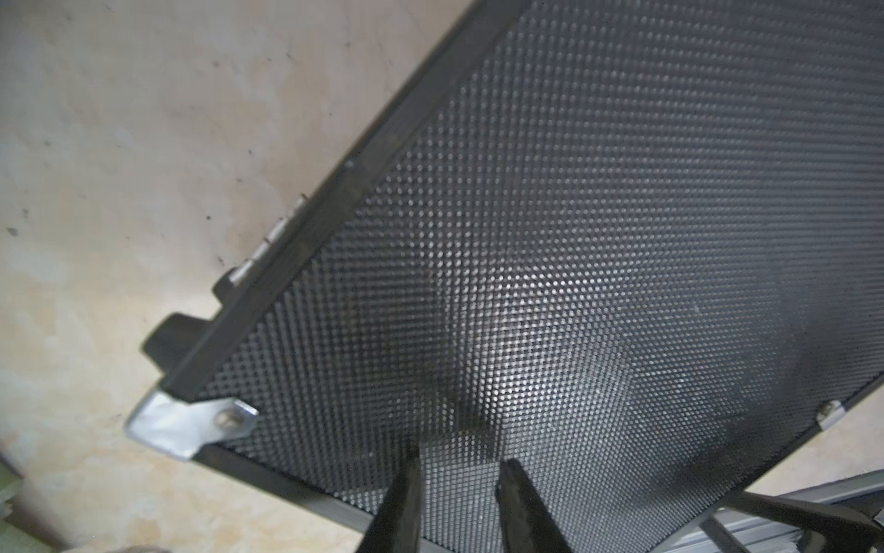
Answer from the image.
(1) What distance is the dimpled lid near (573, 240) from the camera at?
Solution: Roughly 73 millimeters.
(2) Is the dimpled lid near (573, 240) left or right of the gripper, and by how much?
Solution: For the dimpled lid near (573, 240): 30 millimeters to the right.
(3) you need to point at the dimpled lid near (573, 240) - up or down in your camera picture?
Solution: In the picture, up.
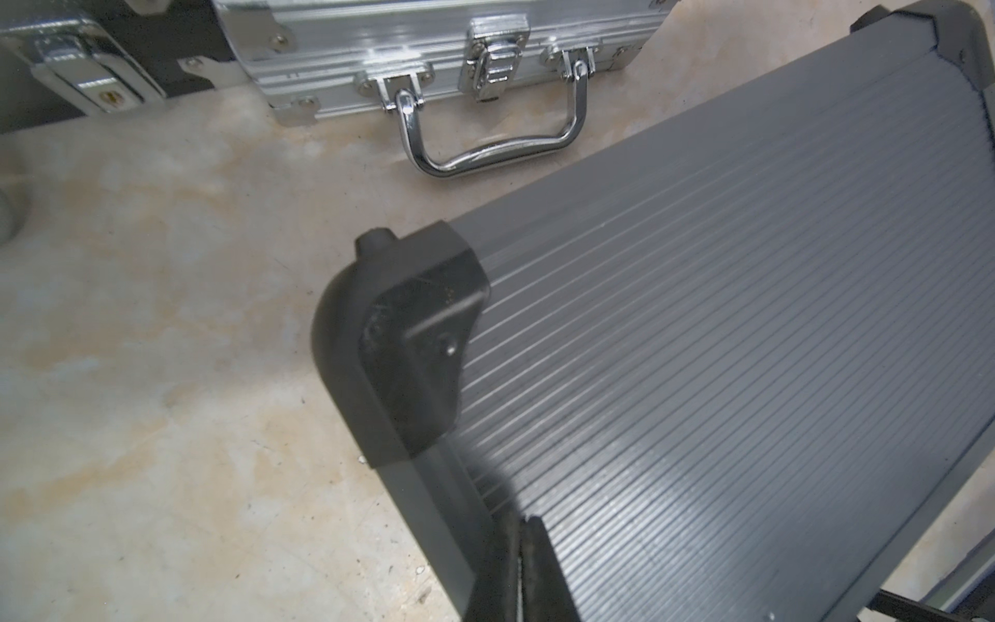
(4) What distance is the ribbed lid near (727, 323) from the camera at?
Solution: Roughly 120 millimeters.
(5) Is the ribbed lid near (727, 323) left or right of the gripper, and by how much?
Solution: For the ribbed lid near (727, 323): 78 millimeters to the right.
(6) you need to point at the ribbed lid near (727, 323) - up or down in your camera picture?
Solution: In the picture, up.
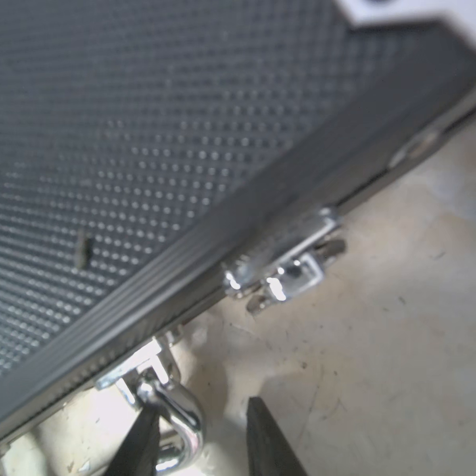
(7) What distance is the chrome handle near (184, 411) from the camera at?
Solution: Roughly 95 millimeters.
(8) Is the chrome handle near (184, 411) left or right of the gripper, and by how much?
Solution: For the chrome handle near (184, 411): 8 millimeters to the left.
